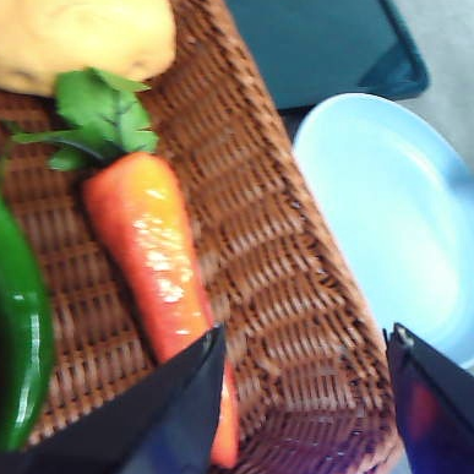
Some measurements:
(1) If a curtain were drawn across the photo starting from the left edge, would the carrot be hidden before the centre is?
Solution: Yes.
(2) If you stood in front of the camera, facing it, which way, right or left, would you turn your head to look straight at the potato?
Solution: Right.
(3) From the camera's perspective, if the gripper moves sideways to knock the potato aside, is the gripper side farthest from the potato its left or right?
Solution: Right.
(4) Suppose the image is mirrored so that its left and right trade places. Is the carrot then on the right or left side?
Solution: Right.
